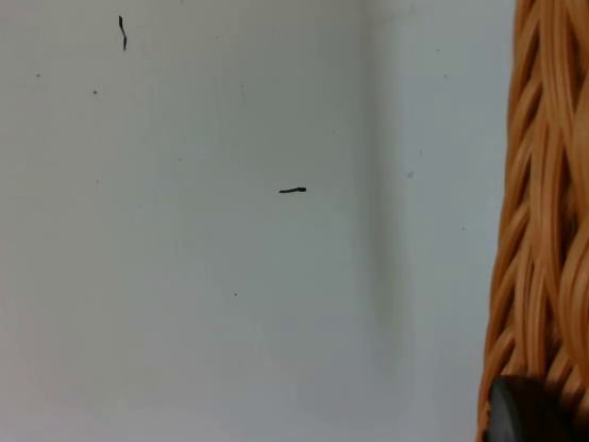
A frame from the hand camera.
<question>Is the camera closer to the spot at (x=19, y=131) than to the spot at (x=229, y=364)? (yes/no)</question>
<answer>yes</answer>
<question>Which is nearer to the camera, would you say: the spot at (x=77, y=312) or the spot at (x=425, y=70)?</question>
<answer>The spot at (x=77, y=312), I think.</answer>
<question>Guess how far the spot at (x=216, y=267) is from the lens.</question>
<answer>Roughly 30.1 centimetres from the viewpoint.</answer>
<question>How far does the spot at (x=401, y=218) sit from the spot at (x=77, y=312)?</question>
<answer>Best guess: 16.8 centimetres.</answer>
